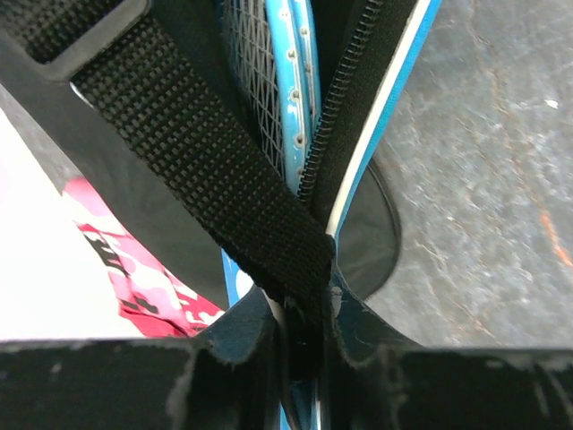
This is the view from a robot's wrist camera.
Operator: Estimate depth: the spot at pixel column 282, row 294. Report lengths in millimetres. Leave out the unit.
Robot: 98
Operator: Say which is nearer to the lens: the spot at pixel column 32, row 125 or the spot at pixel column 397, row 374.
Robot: spot at pixel column 397, row 374
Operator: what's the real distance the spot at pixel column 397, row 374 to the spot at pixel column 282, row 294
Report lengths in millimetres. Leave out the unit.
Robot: 67
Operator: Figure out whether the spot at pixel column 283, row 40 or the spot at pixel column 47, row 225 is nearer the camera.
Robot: spot at pixel column 283, row 40
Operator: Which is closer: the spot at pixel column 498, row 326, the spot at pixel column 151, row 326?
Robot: spot at pixel column 498, row 326
